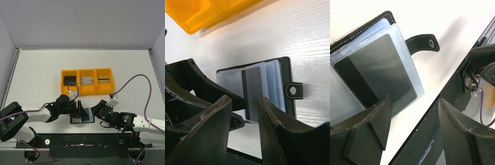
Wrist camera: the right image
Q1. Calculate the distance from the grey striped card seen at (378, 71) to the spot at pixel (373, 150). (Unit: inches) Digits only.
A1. 3.0

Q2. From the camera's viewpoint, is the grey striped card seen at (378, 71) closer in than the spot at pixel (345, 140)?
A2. No

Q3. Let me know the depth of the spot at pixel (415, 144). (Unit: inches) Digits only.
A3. 9.7

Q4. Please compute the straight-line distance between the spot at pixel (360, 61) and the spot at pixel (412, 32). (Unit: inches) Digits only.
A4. 3.6

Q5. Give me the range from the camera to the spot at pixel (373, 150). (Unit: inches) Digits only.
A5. 3.7

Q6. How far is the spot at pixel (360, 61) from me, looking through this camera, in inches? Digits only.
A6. 5.3

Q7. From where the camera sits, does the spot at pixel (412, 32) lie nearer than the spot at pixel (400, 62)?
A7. No

